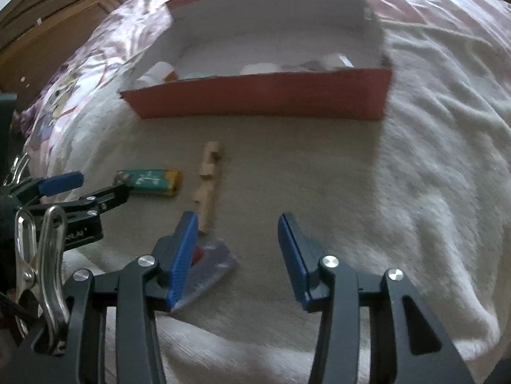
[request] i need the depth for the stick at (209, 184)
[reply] 17.6 centimeters
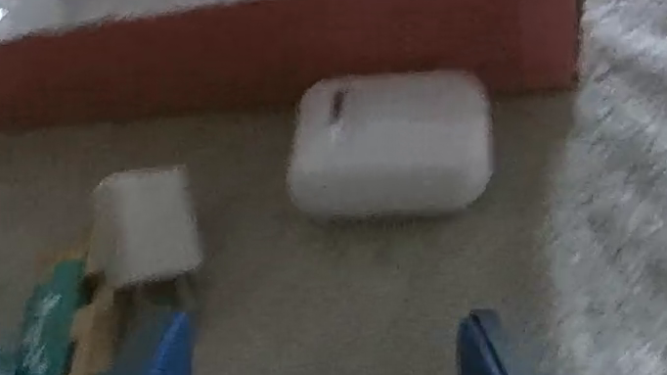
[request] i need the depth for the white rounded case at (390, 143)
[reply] 15.6 centimeters
